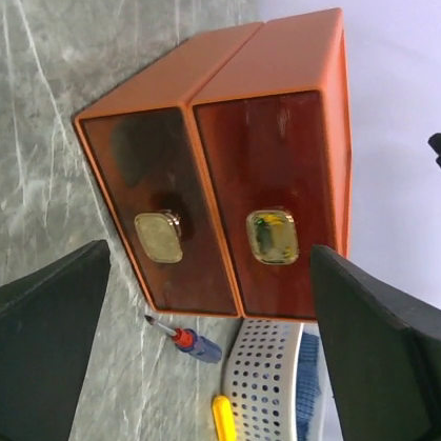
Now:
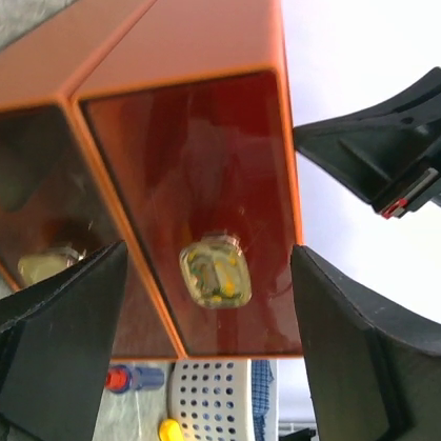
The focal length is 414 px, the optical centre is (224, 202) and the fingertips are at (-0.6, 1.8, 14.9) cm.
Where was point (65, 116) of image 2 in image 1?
[182, 116]
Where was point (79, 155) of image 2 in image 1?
[187, 144]
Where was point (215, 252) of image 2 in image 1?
[272, 218]
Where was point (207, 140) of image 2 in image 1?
[273, 138]
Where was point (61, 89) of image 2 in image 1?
[182, 98]
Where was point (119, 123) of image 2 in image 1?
[215, 123]
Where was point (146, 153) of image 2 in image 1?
[231, 144]
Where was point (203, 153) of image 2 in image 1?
[269, 147]
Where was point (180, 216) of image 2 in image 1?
[250, 192]
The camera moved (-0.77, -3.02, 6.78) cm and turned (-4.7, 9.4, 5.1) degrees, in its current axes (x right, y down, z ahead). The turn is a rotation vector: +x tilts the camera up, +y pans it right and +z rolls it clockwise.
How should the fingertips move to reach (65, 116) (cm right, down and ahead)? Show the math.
Same point in image 1: (182, 116)
Lens distortion: small
With the camera's turn undone = (182, 116) rotated by (4.7, -9.4, -5.1) degrees = (100, 84)
Parallax in x = 100 - 65 = 35 px
Pixels from centre = 100 - 224 = -124 px
Depth = (focal length × move right - pixels from centre × move ahead) / parallax = (414 × (-0.77) - (-124) × 6.78) / 35 = (-318.78 - (-840.72)) / 35 = 521.94 / 35 = 14.9 cm
Right of the camera = (x - centre x) × depth / focal length = (65 - 224) × 14.9 / 414 = -5.7 cm
Down from the camera = (y - centre y) × depth / focal length = (116 - 202) × 14.9 / 414 = -3.1 cm
Offset = (right, down, depth) - fingertips = (-5.7, -3.1, 14.9) - (-0.6, 1.8, 14.9) = (-5.1, -4.9, 0.0) cm
Between the fingers? no
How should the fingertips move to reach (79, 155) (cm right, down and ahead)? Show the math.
Same point in image 1: (187, 144)
Lens distortion: small
With the camera's turn undone = (187, 144) rotated by (4.7, -9.4, -5.1) degrees = (109, 113)
Parallax in y = 113 - 155 = -42 px
Pixels from centre = 113 - 202 = -89 px
Depth = (focal length × move down - pixels from centre × move ahead) / parallax = (414 × (-3.02) - (-89) × 6.78) / (-42) = (-1250.28 - (-603.42)) / (-42) = -646.86 / (-42) = 15.4 cm
Right of the camera = (x - centre x) × depth / focal length = (79 - 224) × 15.4 / 414 = -5.4 cm
Down from the camera = (y - centre y) × depth / focal length = (155 - 202) × 15.4 / 414 = -1.7 cm
Offset = (right, down, depth) - fingertips = (-5.4, -1.7, 15.4) - (-0.6, 1.8, 14.9) = (-4.8, -3.5, 0.5) cm
Between the fingers? no
